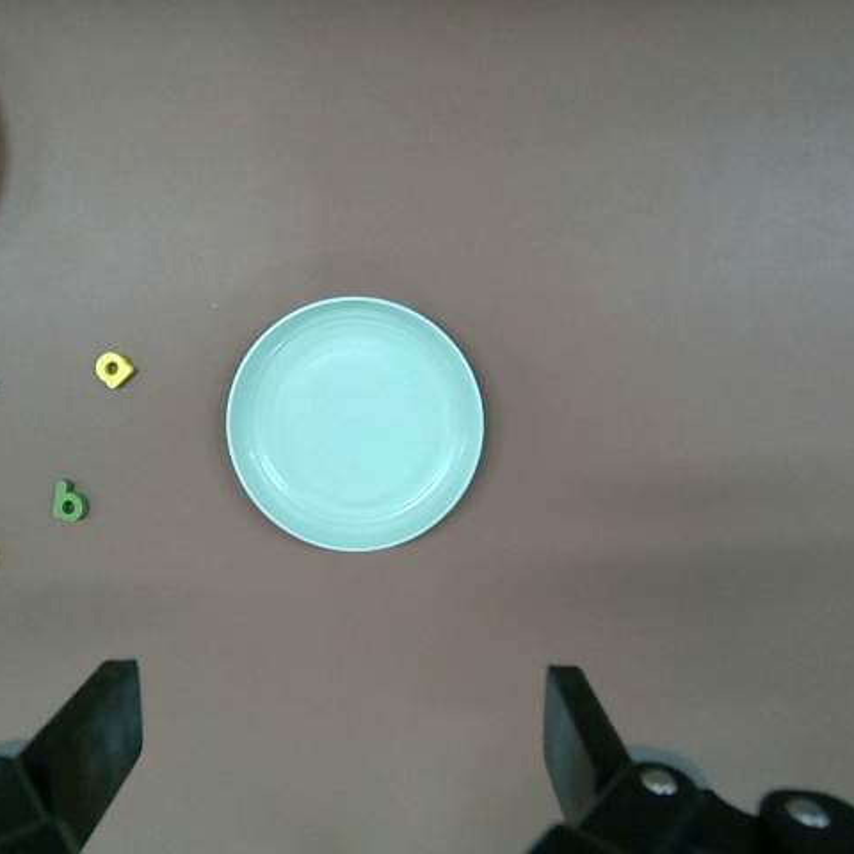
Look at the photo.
the green plate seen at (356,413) offset from the jaw tips along pointing direction: 39.4cm
the green plate vert. offset from the gripper's centerline, wrist cam: up: 2.7cm
